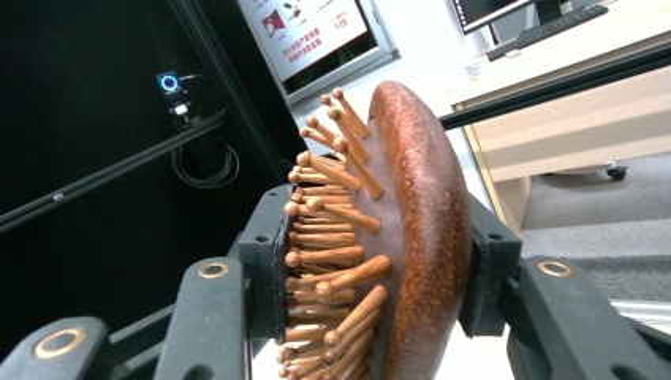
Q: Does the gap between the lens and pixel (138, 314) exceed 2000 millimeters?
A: nope
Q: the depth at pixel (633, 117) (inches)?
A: Roughly 40.5 inches.
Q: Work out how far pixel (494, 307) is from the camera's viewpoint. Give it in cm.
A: Its depth is about 8.3 centimeters.
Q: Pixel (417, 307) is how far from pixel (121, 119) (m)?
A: ~1.373 meters
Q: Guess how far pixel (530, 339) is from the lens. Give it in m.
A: Around 0.072 meters.
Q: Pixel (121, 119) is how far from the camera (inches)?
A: Pixel (121, 119) sits about 46.6 inches away.
